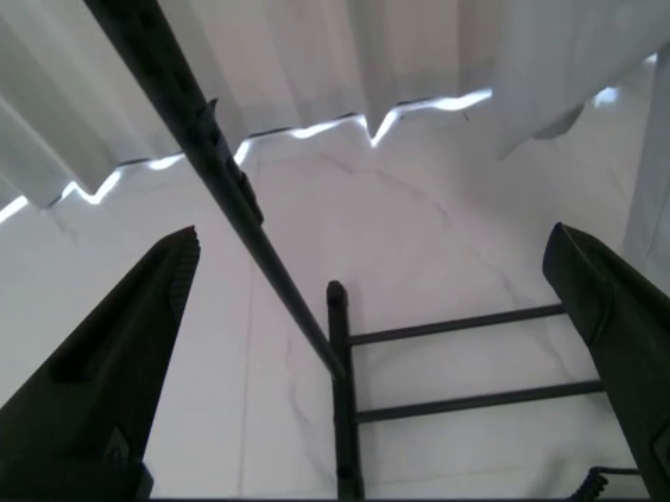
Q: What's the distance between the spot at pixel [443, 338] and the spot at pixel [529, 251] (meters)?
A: 0.256 meters
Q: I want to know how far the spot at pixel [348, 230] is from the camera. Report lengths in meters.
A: 1.029 meters
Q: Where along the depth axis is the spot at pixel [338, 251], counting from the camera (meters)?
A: 1.002 meters
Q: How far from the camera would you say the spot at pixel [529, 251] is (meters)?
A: 0.904 meters
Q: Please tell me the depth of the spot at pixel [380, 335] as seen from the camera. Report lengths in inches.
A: 34.0 inches
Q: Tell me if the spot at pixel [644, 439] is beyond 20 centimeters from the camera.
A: no
